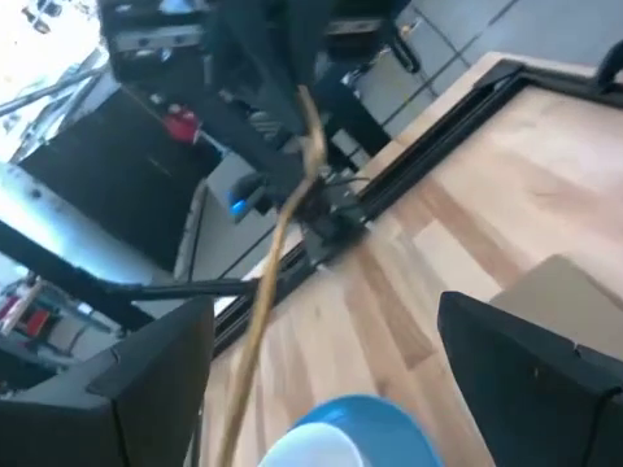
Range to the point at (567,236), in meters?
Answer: 0.432
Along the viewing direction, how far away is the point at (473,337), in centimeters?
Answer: 9.3
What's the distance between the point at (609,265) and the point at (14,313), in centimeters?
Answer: 417.1
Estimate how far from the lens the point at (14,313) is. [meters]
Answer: 3.408
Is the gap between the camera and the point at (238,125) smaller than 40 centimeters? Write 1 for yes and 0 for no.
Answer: 0
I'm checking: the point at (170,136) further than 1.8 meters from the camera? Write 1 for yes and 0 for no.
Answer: 1
